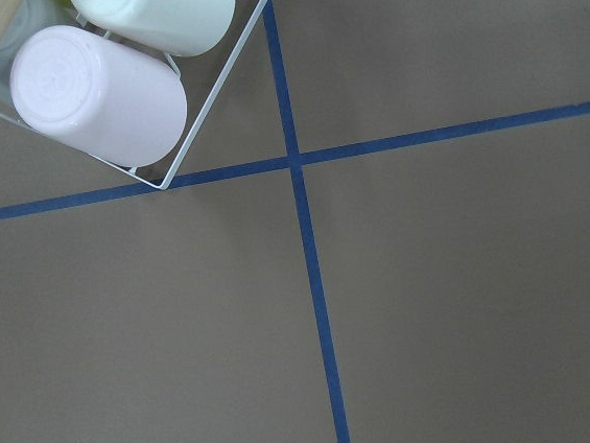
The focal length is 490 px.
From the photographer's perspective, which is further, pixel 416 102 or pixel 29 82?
pixel 416 102

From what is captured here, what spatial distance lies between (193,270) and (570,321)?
308 mm

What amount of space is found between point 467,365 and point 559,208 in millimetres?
147

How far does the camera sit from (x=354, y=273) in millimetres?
400

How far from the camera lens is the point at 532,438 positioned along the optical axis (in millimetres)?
390

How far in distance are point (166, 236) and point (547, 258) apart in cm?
31.2

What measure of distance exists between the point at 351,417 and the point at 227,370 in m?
0.108

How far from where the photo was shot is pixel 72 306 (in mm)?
408

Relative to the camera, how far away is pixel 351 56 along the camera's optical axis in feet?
1.332

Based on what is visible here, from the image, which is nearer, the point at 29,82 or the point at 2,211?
the point at 29,82

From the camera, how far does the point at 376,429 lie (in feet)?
1.295

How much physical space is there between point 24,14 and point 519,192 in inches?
14.44

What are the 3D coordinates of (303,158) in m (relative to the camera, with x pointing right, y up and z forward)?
(0.007, 0.053, 0.405)

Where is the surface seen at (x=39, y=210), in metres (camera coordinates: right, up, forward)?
(-0.218, 0.009, 0.412)

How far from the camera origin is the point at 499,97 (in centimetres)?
40.0

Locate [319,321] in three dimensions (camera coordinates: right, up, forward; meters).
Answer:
(0.020, -0.082, 0.399)

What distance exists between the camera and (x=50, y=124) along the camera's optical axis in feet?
0.814

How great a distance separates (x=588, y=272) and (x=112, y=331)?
392 mm

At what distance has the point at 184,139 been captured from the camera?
40.8cm

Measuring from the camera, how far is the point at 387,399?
0.395m

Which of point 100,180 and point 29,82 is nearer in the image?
point 29,82
